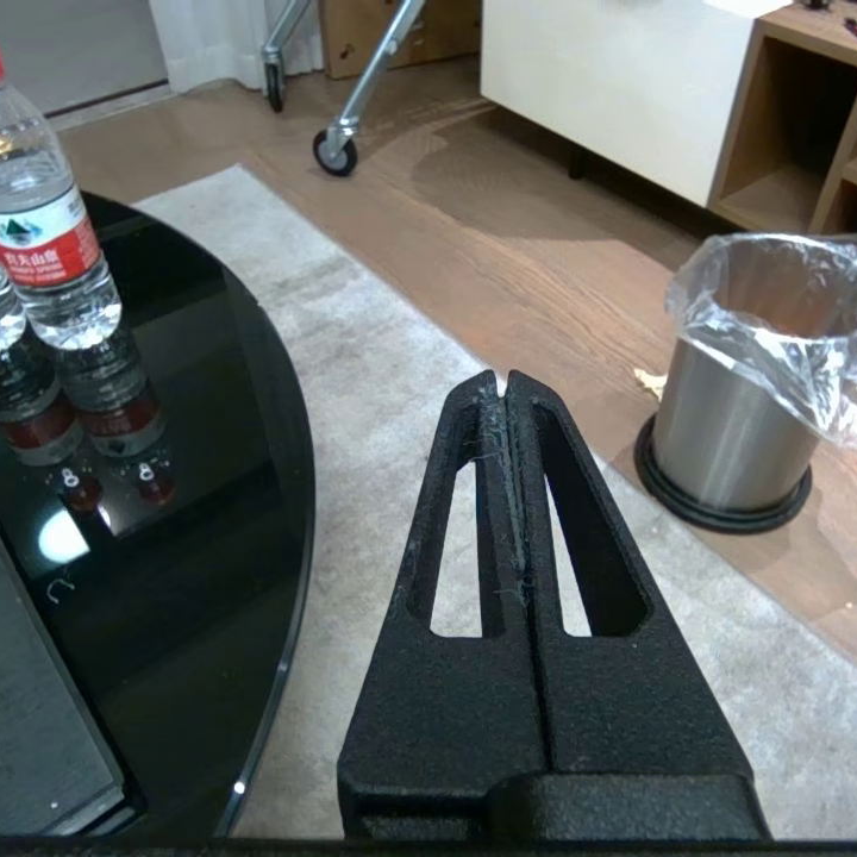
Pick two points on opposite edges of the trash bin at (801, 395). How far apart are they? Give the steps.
Real span: about 34.0 cm
Endpoints: (798, 237), (804, 500)
Apparent span = sqrt((804 - 798)^2 + (500 - 237)^2) = 263 px
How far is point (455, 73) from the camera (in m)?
1.973
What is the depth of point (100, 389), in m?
0.547
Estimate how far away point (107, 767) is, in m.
0.362
